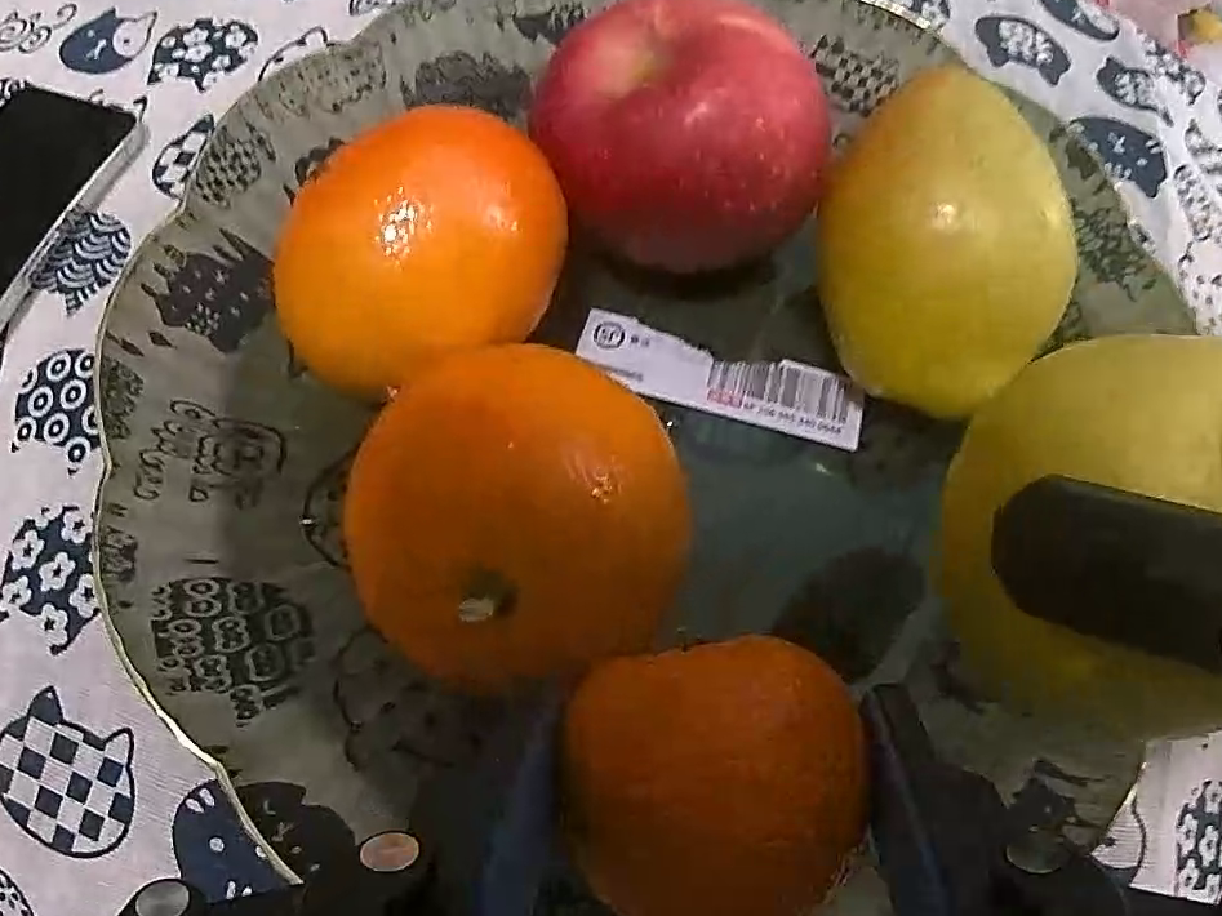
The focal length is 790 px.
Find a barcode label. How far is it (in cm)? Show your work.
Pixel: (725, 383)
Edge pixels: (579, 340), (862, 418)
Apparent size = √((862 - 579)² + (418 - 340)²) = 294 px
Actual size ≈ 7.4 cm
Distance = focal length · actual size / apparent size = 790 · 7.4 / 294 = 19.9 cm
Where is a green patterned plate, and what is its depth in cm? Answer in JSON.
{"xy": [195, 348], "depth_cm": 16.7}
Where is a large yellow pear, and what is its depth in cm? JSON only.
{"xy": [1111, 417], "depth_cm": 9.7}
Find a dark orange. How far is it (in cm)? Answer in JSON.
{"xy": [712, 774], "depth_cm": 9.4}
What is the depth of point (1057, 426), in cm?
10.4
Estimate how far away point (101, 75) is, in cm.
18.5
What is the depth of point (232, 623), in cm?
14.9
